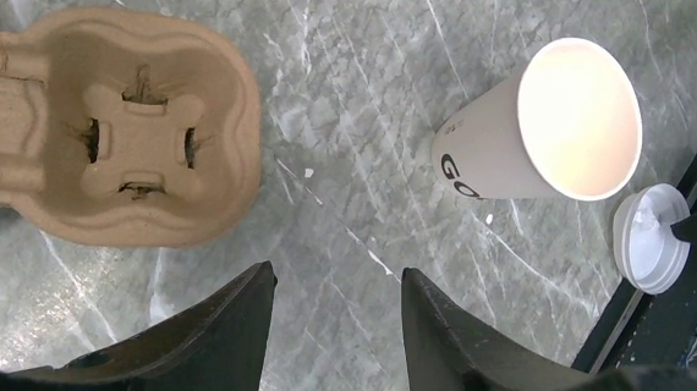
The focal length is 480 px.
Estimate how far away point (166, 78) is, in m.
0.240
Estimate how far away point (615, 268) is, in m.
0.405
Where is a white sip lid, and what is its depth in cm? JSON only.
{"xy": [652, 257], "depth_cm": 40.8}
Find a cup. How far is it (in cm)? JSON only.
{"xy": [556, 131], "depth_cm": 32.0}
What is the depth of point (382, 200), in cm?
32.7
